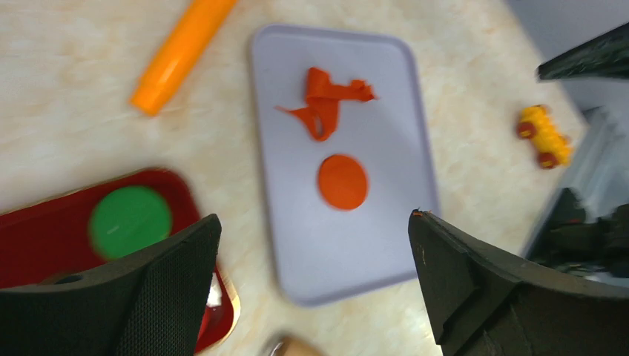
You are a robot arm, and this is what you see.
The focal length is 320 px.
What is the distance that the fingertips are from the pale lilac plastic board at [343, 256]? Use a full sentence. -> From the end effector fingertips to the pale lilac plastic board at [343, 256] it is 22.2 centimetres.
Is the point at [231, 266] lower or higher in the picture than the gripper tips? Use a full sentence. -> The point at [231, 266] is lower in the picture.
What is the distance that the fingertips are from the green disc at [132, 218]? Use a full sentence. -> From the end effector fingertips to the green disc at [132, 218] it is 20.7 centimetres.
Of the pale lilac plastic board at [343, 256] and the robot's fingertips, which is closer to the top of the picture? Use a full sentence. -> The robot's fingertips are nearer the top of the picture than the pale lilac plastic board at [343, 256].
